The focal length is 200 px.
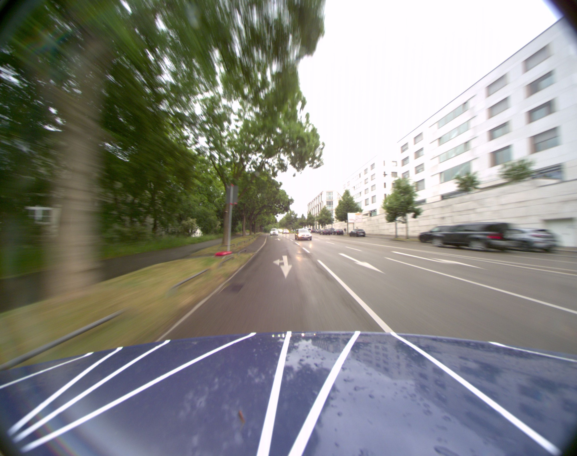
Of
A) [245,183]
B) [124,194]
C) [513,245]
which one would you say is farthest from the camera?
[245,183]

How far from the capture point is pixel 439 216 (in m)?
27.9

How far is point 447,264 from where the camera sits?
8.59 m

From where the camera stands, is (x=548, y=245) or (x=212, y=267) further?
(x=548, y=245)

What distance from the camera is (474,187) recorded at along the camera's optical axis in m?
24.4

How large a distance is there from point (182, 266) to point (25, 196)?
522 centimetres

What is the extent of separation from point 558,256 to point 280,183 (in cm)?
2024

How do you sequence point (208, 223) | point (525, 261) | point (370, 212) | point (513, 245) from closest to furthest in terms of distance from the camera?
point (525, 261) < point (513, 245) < point (208, 223) < point (370, 212)

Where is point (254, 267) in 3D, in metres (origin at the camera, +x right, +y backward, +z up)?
(-1.56, -8.95, -1.63)

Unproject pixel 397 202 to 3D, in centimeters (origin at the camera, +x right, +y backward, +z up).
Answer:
(1400, -2632, 364)

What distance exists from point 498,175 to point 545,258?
19.2m

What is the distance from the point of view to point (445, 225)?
27.0 meters

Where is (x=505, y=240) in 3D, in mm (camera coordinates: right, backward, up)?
(12523, -11745, -590)

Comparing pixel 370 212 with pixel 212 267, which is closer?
pixel 212 267

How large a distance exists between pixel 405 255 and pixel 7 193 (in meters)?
16.2

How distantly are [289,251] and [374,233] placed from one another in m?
35.9

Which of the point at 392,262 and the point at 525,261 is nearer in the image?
the point at 392,262

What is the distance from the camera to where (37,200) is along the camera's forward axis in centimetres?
715

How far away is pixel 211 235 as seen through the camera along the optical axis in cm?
2447

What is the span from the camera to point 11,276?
5.88 meters

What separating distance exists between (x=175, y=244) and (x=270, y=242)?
959 cm

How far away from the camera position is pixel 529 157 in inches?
872

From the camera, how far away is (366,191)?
59.5 meters
